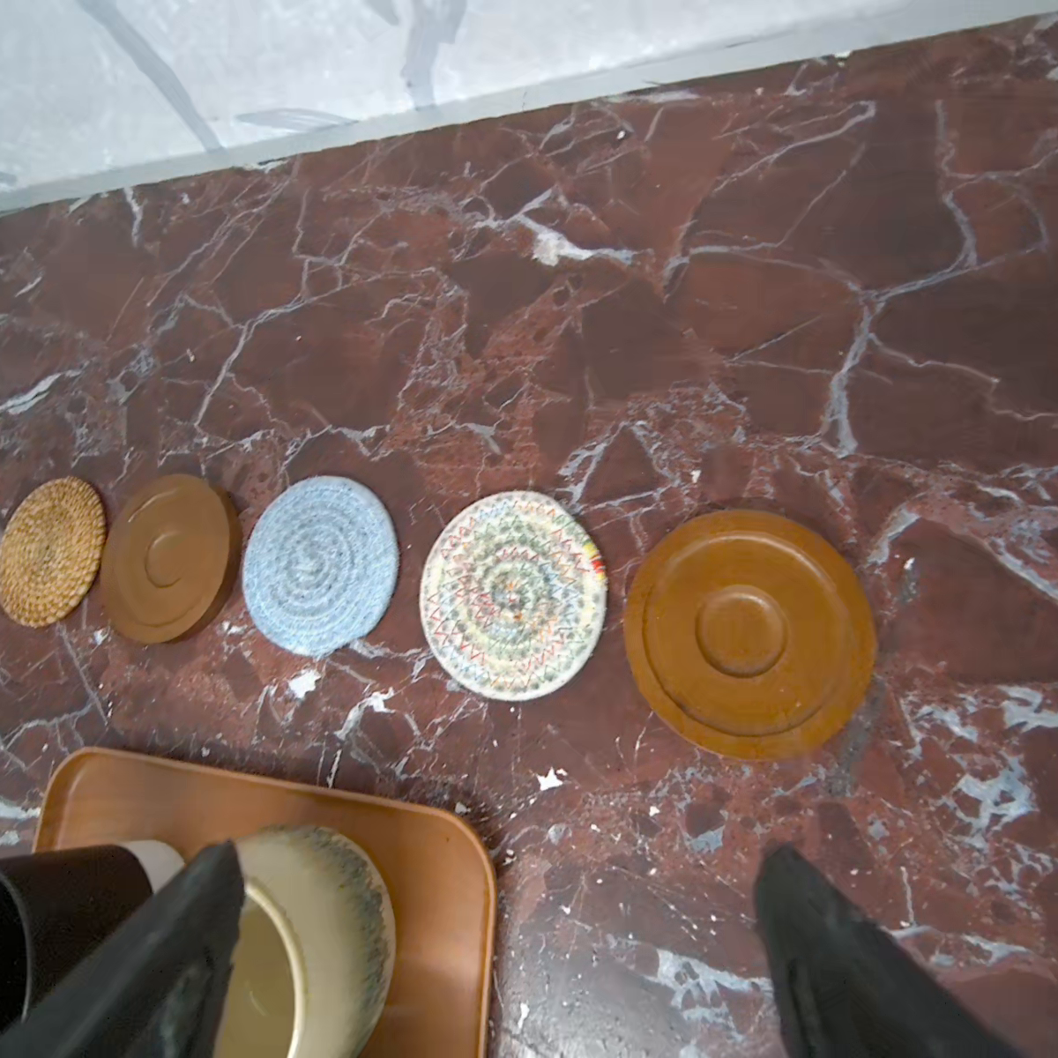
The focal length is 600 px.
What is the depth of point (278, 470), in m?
0.403
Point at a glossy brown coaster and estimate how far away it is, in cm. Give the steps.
Location: (749, 629)
Edges: (730, 754), (770, 514)
Span in pixels = √((770 - 730)² + (754 - 514)²) = 243 px
Physical span ≈ 10.8 cm
Depth = focal length · physical span / span in pixels = 600 · 10.8 / 243 = 26.7 cm
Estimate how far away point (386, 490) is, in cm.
37.3
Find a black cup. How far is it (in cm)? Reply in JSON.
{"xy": [32, 909], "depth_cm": 26.4}
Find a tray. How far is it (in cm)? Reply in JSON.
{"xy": [120, 795], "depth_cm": 38.1}
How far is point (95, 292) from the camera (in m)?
0.506
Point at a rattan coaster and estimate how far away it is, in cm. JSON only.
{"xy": [55, 531], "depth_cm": 45.0}
